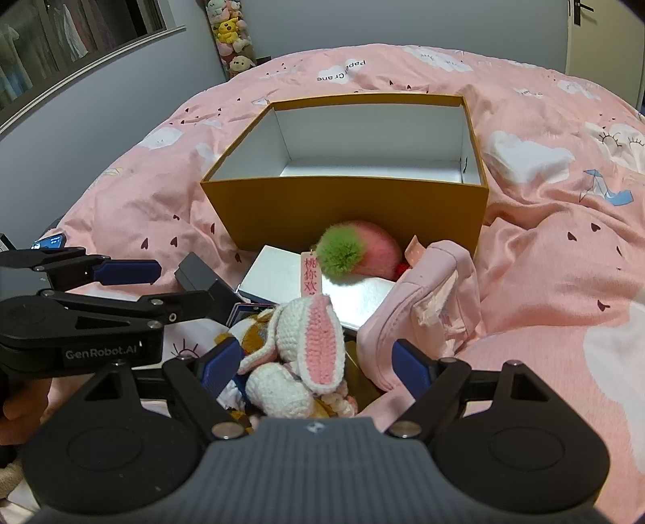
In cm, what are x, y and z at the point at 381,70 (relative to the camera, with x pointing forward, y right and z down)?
(70.9, 18.4, -56.8)

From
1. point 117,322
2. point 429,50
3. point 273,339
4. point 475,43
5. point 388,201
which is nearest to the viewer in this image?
point 117,322

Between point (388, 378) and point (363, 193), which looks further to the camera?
point (363, 193)

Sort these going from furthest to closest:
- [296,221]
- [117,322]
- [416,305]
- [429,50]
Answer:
1. [429,50]
2. [296,221]
3. [416,305]
4. [117,322]

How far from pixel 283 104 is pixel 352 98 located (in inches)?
4.34

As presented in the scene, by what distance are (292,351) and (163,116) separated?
1885 mm

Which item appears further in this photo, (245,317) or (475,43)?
(475,43)

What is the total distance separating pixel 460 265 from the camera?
0.218 metres

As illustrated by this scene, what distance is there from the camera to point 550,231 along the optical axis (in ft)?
0.737

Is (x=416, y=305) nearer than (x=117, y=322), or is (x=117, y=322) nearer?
(x=117, y=322)

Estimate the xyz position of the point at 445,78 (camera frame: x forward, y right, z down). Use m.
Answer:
(0.668, 0.363, -0.539)

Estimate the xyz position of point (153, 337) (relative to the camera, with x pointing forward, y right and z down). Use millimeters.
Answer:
(115, -70, 29)

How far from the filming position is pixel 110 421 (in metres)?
0.050

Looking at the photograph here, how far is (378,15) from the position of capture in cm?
146.5

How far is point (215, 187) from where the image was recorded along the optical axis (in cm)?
31.2

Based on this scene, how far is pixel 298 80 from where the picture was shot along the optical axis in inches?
31.72

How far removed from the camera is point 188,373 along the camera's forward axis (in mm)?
79

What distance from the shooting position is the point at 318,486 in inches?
1.62

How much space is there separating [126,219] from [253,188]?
175 mm

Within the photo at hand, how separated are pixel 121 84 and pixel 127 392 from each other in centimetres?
182.5

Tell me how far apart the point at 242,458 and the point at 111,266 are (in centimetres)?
19.0

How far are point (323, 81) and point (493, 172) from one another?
65.9cm

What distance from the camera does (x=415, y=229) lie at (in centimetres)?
27.4
